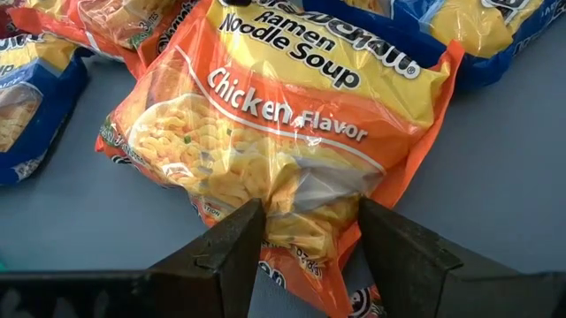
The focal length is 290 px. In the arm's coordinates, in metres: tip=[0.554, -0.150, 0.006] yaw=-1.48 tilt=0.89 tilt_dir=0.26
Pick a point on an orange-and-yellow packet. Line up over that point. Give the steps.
Orange-and-yellow packet: pixel (283, 140)
Spot straight below the gripper: (312, 211)
Error right in the image ≈ -0.007 m
Error up in the image ≈ 0.017 m
Image right, in the arm's axes = (cos(yaw), sin(yaw)) = (cos(-1.48), sin(-1.48)) = (0.091, -0.996)
Image up, in the arm's axes = (-sin(yaw), cos(yaw)) = (0.996, 0.091)
Move = error right × image right + error up × image up = -0.007 × (0.091, -0.996) + 0.017 × (0.996, 0.091) = (0.016, 0.009) m
New position = tip + move = (0.554, -0.150) + (0.016, 0.009) = (0.570, -0.141) m
Distance to move = √(0.016² + 0.009²) = 0.018 m
Lined up before moving (within 0.02 m)? 0.018 < 0.02, so yes
